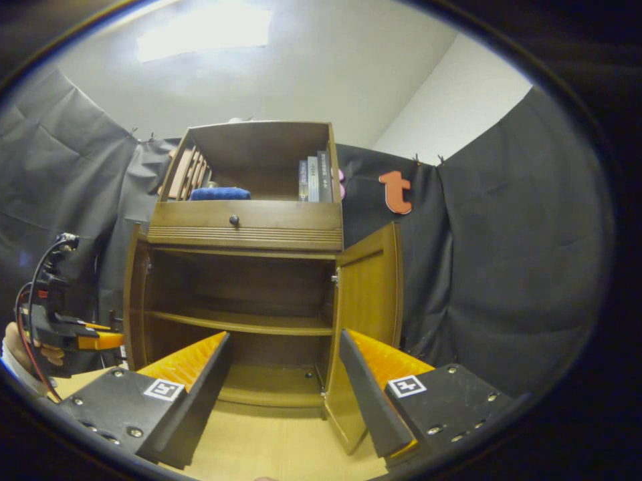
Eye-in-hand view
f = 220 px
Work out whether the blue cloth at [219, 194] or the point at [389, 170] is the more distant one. point at [389, 170]
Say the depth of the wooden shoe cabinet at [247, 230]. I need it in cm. 52.8
